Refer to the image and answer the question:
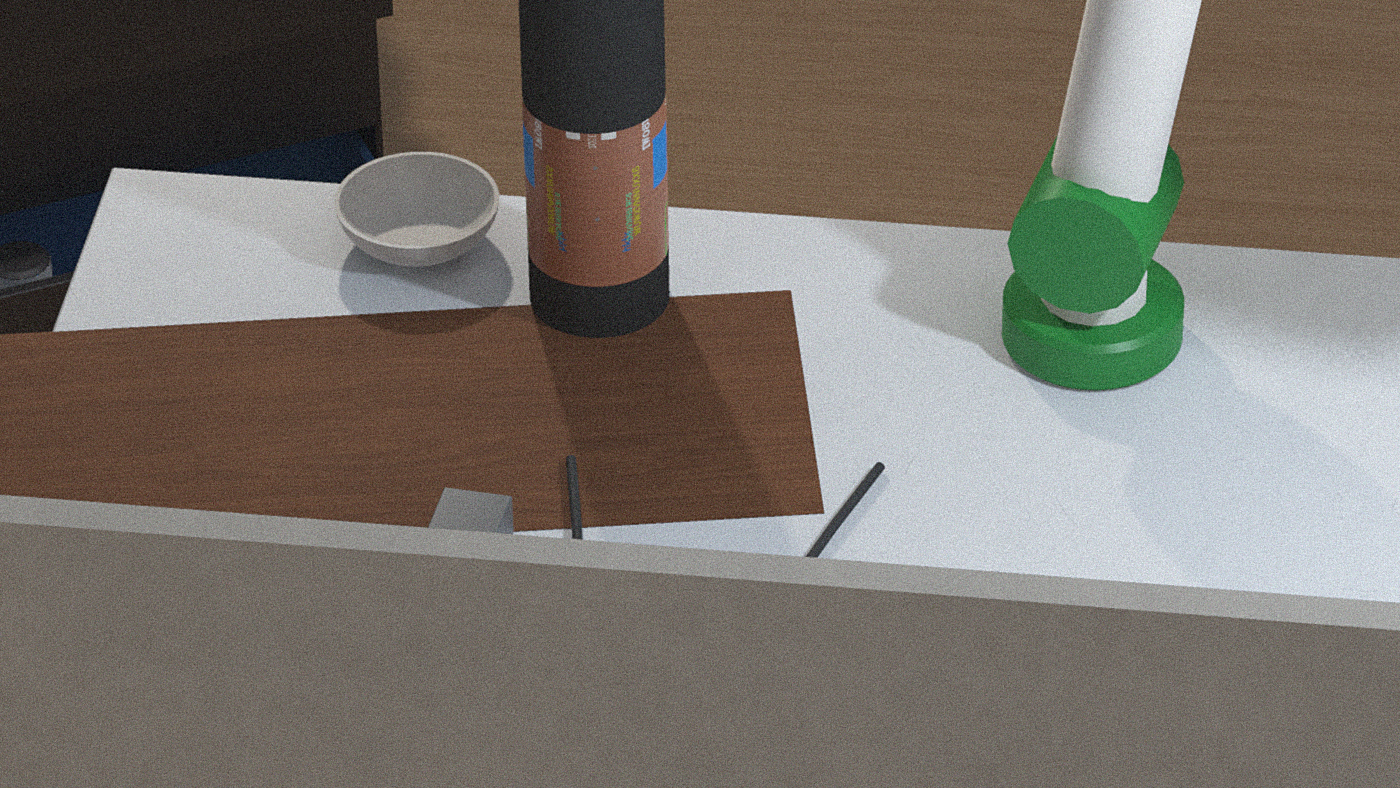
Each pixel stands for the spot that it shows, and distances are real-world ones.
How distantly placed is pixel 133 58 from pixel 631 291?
4.304 feet

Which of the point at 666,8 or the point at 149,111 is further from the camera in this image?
the point at 666,8

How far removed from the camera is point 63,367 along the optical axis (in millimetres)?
3697

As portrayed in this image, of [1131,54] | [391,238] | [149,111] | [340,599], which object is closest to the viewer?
[340,599]

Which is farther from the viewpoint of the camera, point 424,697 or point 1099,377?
point 1099,377

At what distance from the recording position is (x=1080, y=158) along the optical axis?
359.0 centimetres

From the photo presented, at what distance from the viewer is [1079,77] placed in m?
3.57

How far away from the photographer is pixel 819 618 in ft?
9.17

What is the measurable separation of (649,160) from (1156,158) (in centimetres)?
31.0

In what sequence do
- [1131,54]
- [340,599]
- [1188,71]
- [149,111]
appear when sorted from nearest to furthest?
[340,599]
[1131,54]
[149,111]
[1188,71]

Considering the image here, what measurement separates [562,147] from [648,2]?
0.359ft

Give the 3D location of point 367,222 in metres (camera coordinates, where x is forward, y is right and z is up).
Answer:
(3.801, -0.211, 0.109)

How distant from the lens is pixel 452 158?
12.508ft

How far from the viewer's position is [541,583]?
9.202 feet

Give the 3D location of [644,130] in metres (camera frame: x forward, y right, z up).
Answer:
(3.633, -0.034, 0.160)

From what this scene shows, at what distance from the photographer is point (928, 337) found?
371.1cm

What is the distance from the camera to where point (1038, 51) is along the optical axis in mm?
5498

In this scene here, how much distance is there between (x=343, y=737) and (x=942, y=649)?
0.30 m

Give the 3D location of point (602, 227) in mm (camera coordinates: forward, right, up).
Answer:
(3662, -60, 102)

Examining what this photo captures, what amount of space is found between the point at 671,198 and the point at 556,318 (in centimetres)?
161.4

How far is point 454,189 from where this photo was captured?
381.6cm

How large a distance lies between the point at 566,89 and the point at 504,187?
5.708 feet
